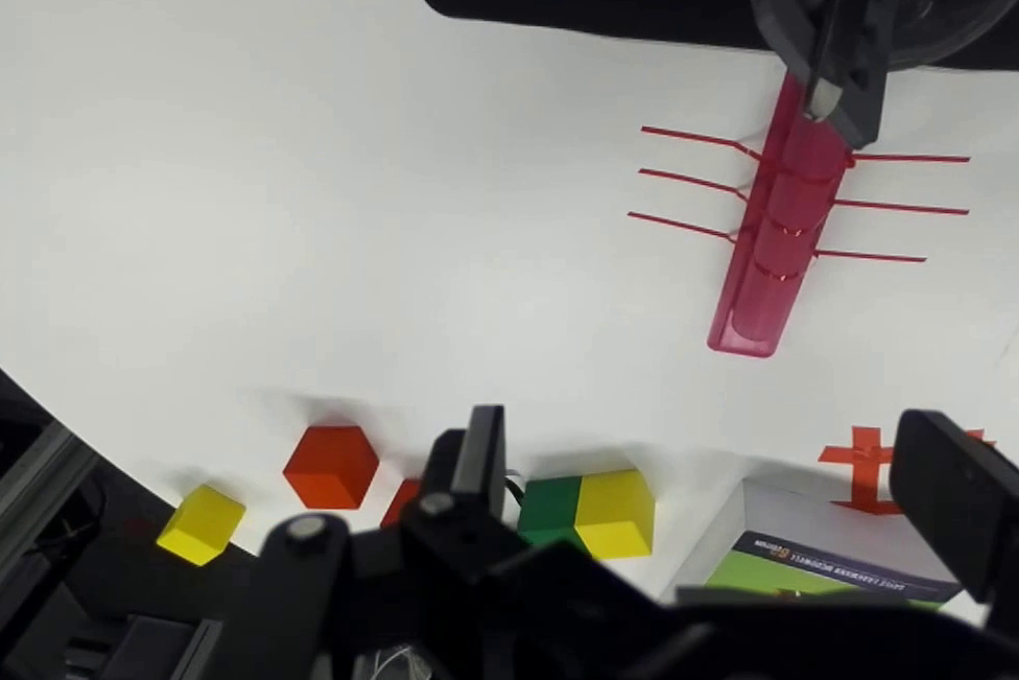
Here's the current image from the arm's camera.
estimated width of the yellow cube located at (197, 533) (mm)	55
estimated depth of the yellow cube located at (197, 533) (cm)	66
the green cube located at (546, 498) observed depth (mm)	582
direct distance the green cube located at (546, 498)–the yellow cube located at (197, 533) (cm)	34
